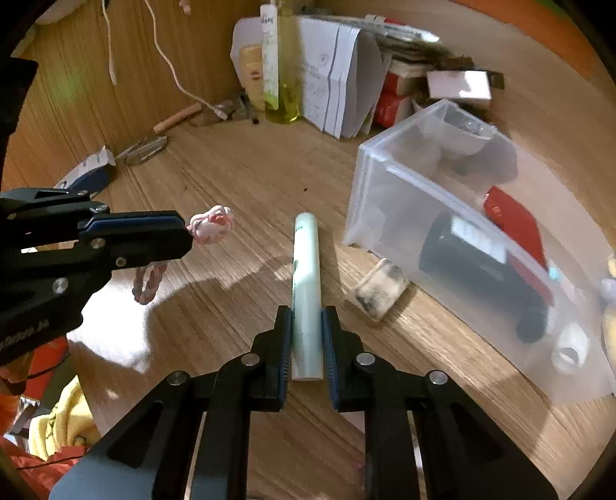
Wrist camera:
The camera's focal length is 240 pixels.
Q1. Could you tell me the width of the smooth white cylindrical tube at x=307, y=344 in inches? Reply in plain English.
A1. Somewhere near 0.6 inches.

